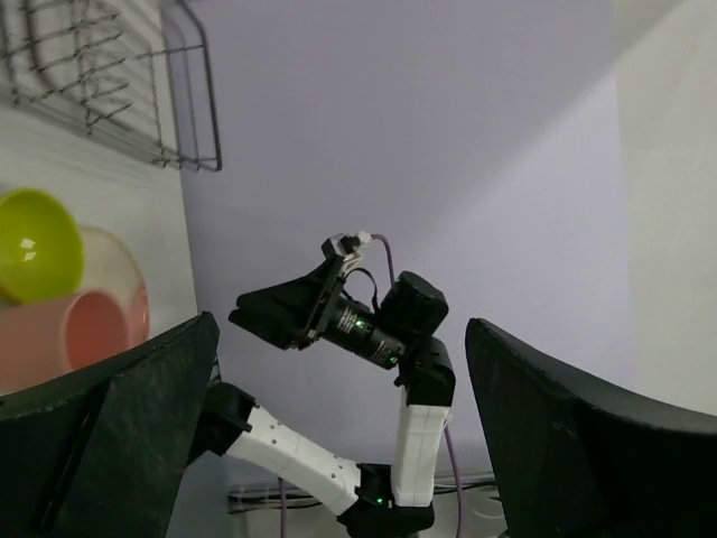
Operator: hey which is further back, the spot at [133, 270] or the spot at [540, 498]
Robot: Looks like the spot at [133, 270].
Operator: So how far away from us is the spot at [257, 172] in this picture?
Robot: Estimated at 877 mm.
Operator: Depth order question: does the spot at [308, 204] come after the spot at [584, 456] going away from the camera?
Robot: yes
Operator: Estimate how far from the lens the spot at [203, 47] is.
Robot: 869 mm from the camera.
